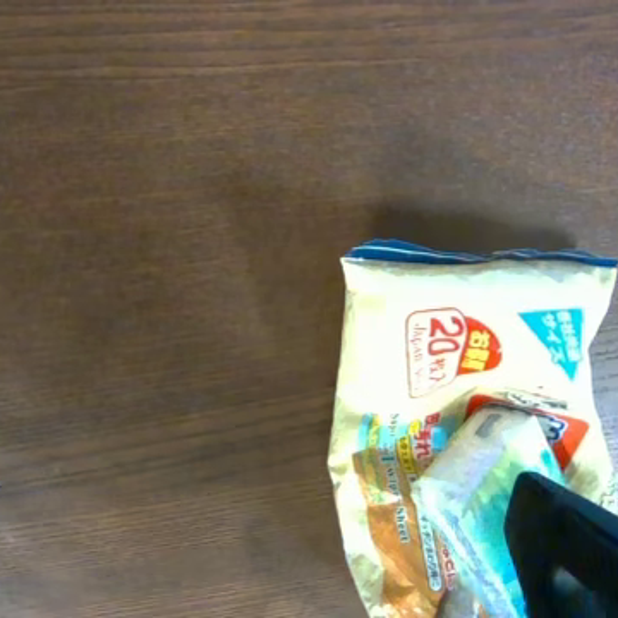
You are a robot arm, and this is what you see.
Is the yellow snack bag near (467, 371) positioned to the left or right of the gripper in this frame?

right

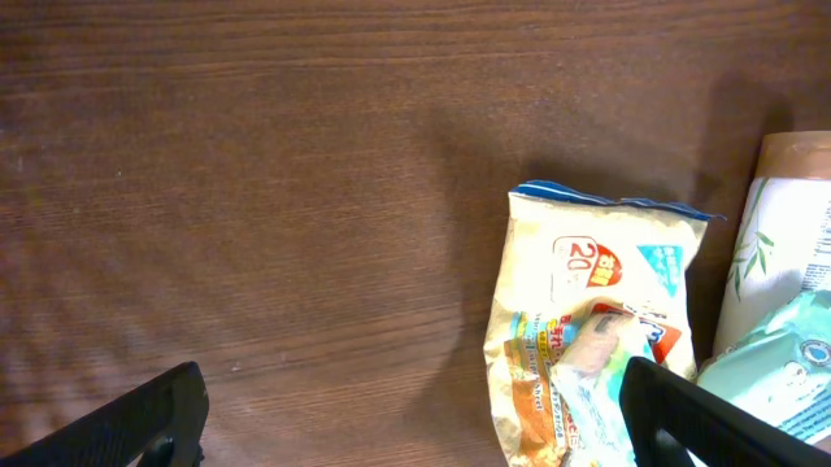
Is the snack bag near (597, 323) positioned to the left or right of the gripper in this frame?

right

